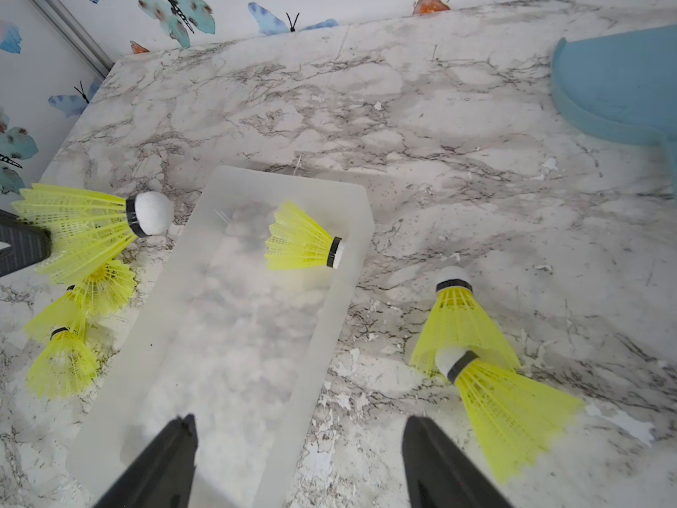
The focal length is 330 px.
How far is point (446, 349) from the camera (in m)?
0.230
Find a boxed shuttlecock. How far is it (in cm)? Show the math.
Position in the image: (301, 239)
Edges: (303, 211), (303, 268)
Size in the image = 268 - 211 = 57 px
True size ≈ 4.8 cm
Depth = focal length * true size / size in the image = 330 * 4.8 / 57 = 27.8 cm
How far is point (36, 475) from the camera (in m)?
0.343
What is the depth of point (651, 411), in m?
0.201
